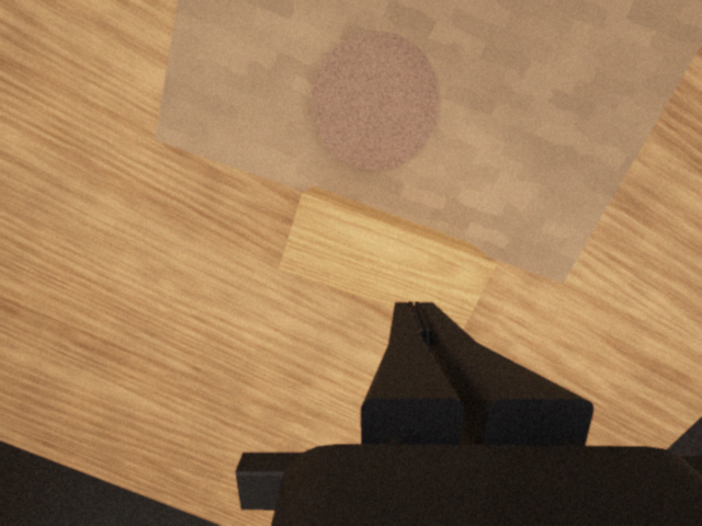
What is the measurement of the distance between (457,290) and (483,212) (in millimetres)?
88

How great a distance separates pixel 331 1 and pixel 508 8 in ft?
0.434

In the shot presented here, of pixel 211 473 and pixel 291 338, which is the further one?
pixel 211 473

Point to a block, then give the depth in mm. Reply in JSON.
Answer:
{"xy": [383, 255], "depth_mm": 248}

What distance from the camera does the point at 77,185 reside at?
299 millimetres

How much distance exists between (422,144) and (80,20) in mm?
283

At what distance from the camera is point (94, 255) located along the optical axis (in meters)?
0.319

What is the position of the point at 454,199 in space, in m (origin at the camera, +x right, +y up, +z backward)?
(0.091, 0.055, -0.297)

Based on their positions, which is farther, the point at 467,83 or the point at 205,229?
the point at 205,229

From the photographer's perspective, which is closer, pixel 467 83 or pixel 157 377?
pixel 467 83

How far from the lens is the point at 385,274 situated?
252 millimetres

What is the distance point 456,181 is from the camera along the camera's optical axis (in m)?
0.293

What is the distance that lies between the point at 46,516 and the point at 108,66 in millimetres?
1811

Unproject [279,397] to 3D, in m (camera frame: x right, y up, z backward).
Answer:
(-0.077, -0.144, -0.365)

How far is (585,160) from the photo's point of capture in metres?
0.286

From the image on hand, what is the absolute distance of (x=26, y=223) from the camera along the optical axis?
1.018 feet

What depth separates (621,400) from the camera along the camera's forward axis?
1.183 feet

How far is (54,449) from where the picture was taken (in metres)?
0.390
